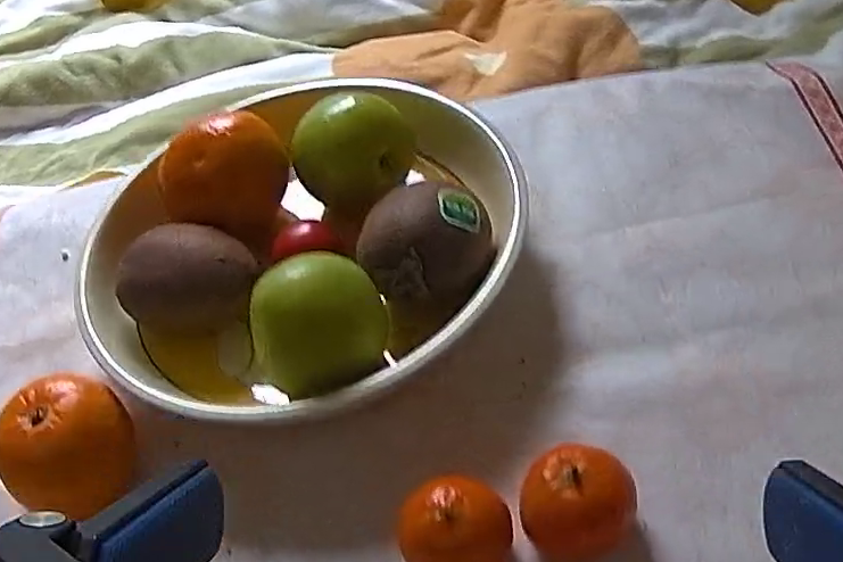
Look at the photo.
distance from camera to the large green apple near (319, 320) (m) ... 0.296
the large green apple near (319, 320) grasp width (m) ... 0.049
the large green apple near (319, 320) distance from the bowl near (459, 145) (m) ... 0.135
